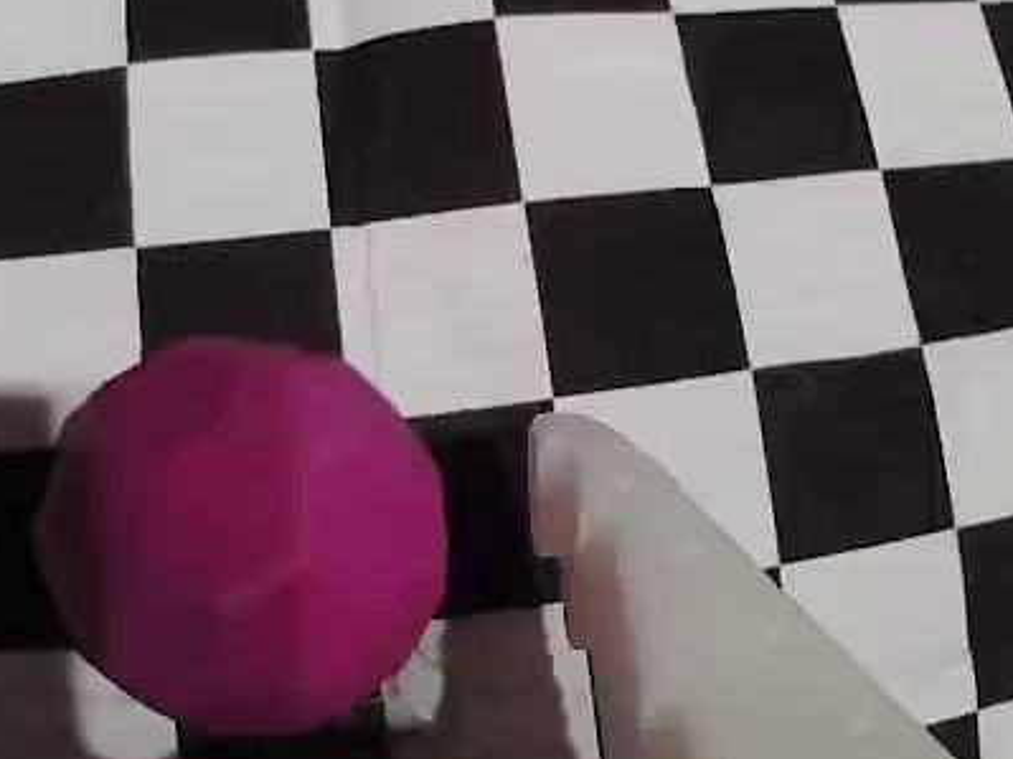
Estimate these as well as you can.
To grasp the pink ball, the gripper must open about three centimetres.
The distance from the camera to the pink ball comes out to ten centimetres.
